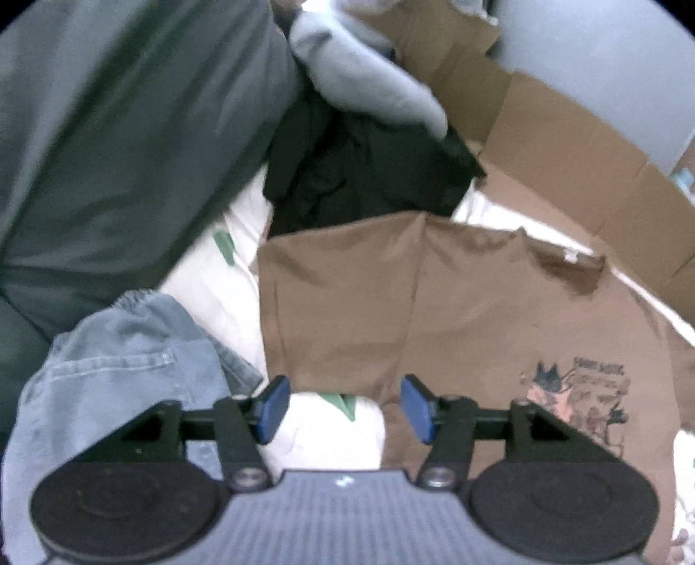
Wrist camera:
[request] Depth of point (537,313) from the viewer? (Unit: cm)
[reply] around 37 centimetres
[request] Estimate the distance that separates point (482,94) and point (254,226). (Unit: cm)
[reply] around 49 centimetres
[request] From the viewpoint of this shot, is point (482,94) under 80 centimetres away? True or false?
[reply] true
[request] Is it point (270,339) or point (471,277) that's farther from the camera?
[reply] point (471,277)
